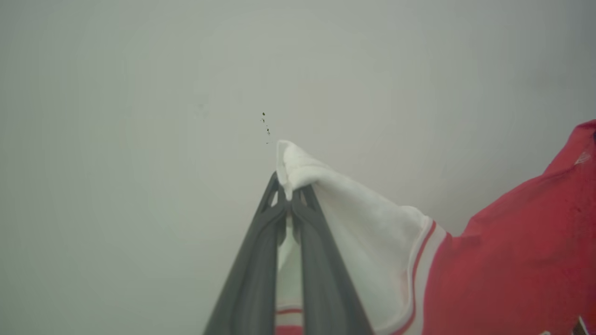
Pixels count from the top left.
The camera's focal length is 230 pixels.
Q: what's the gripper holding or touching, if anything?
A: it's pinching a white part of a red and white cloth.
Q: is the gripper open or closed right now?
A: it's closed, with the tips of its fingers together.
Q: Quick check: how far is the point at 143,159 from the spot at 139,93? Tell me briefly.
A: My estimate is 3.9 inches.
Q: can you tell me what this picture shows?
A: a dark gripper has hold of a red and white piece of fabric in front of a plain, pale grey surface with a few small black marks on it.
